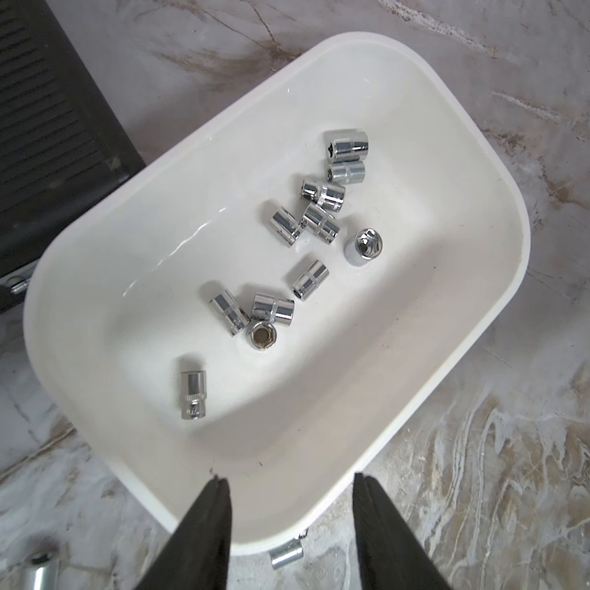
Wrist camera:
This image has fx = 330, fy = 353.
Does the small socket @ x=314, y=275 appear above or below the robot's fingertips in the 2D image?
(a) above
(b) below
a
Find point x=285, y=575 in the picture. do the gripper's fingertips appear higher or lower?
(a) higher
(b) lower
a
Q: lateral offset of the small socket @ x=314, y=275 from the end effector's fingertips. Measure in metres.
right by 0.013m
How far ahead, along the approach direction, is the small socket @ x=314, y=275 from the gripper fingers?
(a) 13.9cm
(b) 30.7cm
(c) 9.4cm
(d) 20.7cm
a
